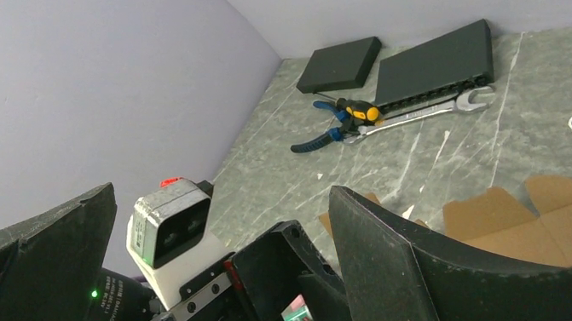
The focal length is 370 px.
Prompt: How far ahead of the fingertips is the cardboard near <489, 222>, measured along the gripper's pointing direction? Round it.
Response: 0.10 m

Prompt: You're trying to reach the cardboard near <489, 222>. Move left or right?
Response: right

